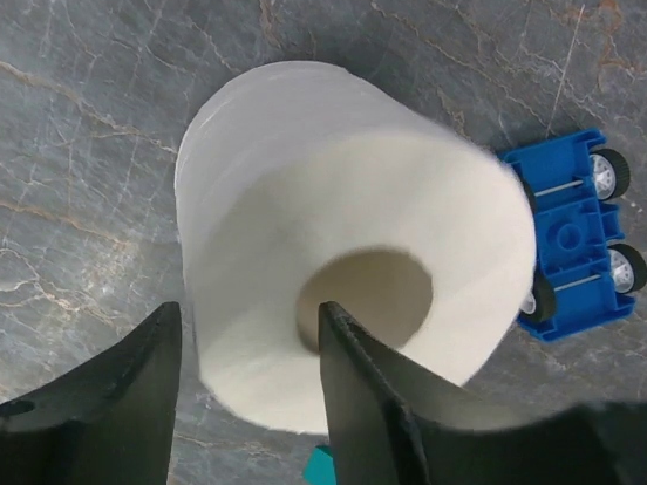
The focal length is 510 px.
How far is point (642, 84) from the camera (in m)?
0.252
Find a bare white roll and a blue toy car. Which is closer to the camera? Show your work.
Bare white roll: pixel (321, 176), depth: about 12.1 cm
Blue toy car: pixel (573, 175), depth: about 24.4 cm
Compare the depths: 12.1 < 24.4
Closer: bare white roll
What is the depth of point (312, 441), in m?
0.301
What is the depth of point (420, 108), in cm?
23.3
